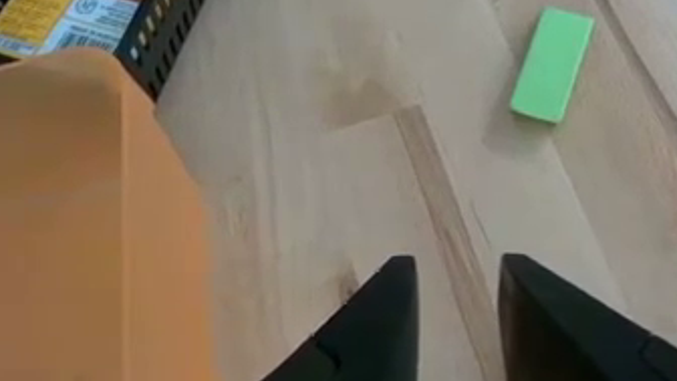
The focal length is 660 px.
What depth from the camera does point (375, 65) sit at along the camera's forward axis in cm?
27.8

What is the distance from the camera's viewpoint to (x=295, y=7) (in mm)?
296

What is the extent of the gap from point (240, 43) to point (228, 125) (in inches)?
1.60

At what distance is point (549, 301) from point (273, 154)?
0.630 ft

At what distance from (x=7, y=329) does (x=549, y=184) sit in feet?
0.68

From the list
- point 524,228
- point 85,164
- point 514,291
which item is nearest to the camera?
point 514,291

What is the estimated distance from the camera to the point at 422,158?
0.846ft

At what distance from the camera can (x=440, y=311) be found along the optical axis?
0.764 ft

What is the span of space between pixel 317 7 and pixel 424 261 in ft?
0.41

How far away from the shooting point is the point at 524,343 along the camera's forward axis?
88mm

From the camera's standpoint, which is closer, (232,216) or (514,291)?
(514,291)

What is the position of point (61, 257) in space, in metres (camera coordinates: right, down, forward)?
(-0.104, 0.025, 0.262)

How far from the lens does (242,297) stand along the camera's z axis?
0.806ft

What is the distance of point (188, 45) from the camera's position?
0.967 feet

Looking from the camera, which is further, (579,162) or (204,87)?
(204,87)

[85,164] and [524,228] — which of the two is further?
[85,164]

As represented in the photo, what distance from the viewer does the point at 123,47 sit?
0.821ft

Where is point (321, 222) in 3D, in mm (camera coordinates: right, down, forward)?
(-6, 12, 253)

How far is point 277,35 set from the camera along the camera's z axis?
0.29 meters

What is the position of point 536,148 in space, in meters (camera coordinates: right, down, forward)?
(0.078, -0.017, 0.253)

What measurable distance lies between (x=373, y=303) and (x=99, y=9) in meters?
0.25

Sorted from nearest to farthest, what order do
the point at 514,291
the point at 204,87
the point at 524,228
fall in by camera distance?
1. the point at 514,291
2. the point at 524,228
3. the point at 204,87

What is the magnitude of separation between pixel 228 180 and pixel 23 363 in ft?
0.32
